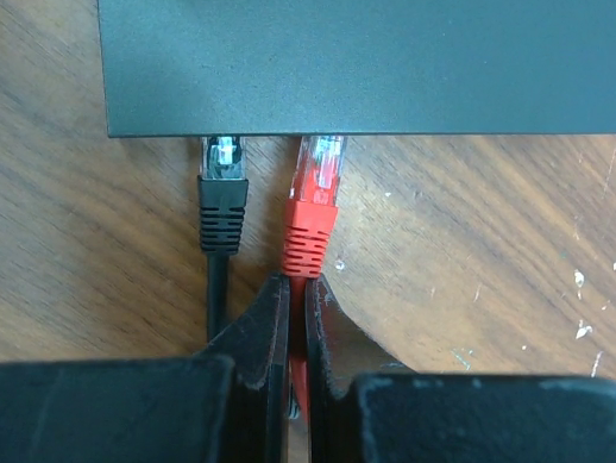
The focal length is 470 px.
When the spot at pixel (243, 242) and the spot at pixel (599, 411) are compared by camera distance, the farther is the spot at pixel (243, 242).
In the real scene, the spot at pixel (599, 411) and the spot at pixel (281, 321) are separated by 7.6 centimetres, point to point.
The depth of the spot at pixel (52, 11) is 11.8 centimetres.
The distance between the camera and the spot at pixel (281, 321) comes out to 10.4 centimetres.
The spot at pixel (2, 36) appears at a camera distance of 11.6 centimetres.
